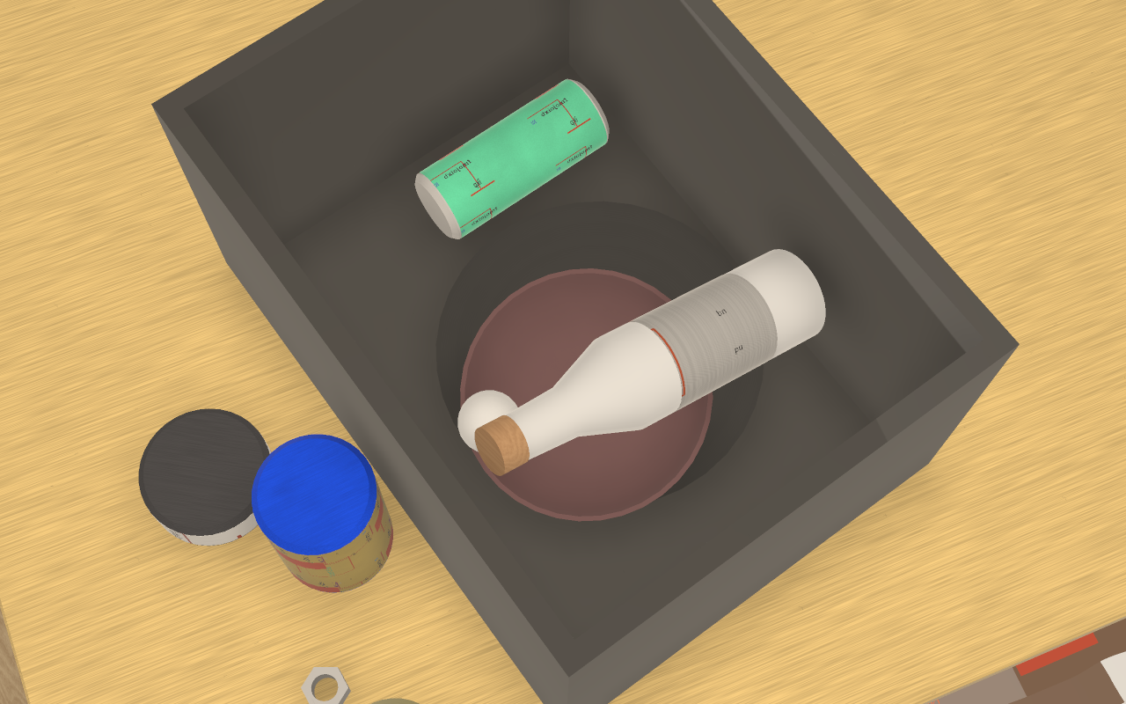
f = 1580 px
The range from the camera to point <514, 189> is 42.4 inches.
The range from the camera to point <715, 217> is 42.7 inches.
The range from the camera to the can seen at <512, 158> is 42.2 inches.
